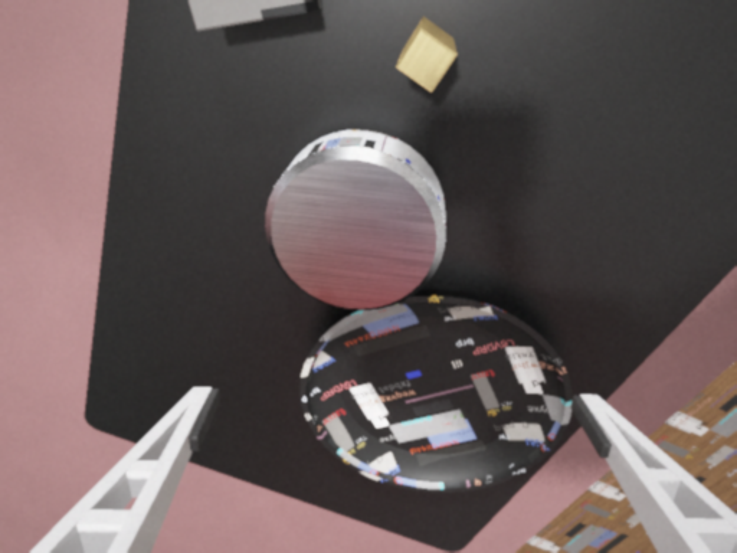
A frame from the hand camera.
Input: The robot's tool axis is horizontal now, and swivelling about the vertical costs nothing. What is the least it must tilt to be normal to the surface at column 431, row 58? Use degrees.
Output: 90°
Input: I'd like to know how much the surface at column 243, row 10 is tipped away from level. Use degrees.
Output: 0°
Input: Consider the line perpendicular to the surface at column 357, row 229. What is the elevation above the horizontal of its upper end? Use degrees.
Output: 90°
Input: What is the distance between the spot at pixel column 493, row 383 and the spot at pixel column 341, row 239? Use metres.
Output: 0.14 m
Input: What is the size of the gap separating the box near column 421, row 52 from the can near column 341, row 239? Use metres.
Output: 0.03 m
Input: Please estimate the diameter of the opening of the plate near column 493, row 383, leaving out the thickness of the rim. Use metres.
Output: 0.16 m
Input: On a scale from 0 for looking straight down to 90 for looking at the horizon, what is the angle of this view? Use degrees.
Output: 32°
